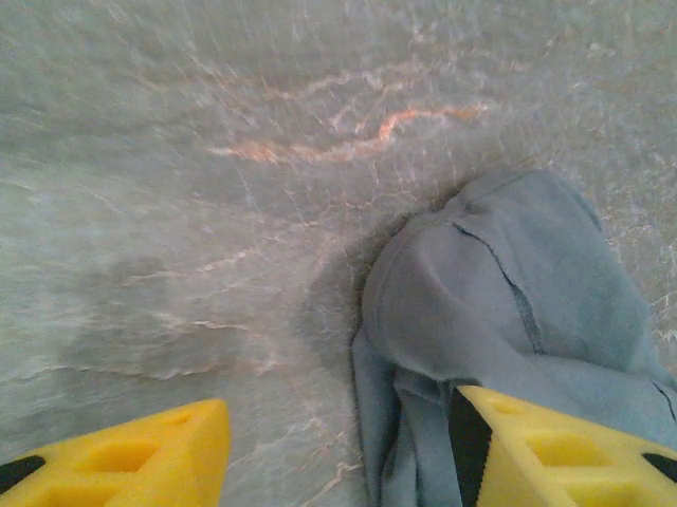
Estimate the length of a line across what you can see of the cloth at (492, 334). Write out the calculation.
Physical span ≈ 14.9 cm
Edges: (355, 372), (640, 295)
Span in pixels = √((640 - 355)² + (372 - 295)²) = 295 px
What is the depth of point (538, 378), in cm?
17.9
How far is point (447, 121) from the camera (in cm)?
25.3
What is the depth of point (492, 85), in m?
0.273
